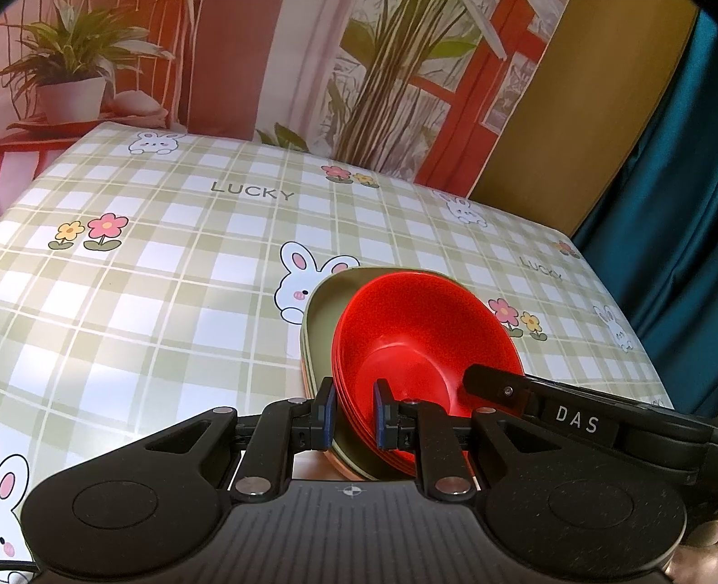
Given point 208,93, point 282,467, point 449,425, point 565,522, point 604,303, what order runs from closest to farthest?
1. point 565,522
2. point 282,467
3. point 449,425
4. point 208,93
5. point 604,303

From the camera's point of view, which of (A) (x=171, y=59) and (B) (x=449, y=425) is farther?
(A) (x=171, y=59)

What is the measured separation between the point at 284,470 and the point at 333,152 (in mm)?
512

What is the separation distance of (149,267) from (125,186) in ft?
0.43

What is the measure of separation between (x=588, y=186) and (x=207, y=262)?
684mm

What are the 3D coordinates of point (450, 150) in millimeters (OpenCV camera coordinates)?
(149, -228, 497)

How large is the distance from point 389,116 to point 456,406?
0.43 metres

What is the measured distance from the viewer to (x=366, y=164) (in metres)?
0.52

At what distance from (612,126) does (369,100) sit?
1.499 ft

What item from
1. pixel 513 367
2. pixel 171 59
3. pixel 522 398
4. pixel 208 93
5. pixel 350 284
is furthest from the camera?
pixel 208 93

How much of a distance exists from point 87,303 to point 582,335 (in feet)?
1.66

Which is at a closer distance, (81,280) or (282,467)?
(282,467)

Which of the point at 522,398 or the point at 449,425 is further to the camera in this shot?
the point at 522,398

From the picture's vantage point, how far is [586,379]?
29.9 cm

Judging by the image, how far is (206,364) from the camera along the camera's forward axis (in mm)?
187

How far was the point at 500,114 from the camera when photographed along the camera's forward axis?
447 millimetres

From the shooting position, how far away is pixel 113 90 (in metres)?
0.33

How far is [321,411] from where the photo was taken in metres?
0.10

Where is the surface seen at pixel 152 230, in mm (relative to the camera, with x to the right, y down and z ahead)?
(-175, -53, 246)

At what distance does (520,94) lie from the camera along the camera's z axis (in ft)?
1.36

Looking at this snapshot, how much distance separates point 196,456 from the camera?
0.205 feet

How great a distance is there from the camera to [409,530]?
45 mm

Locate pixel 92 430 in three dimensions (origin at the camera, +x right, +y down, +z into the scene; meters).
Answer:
(-0.146, 0.075, 0.129)
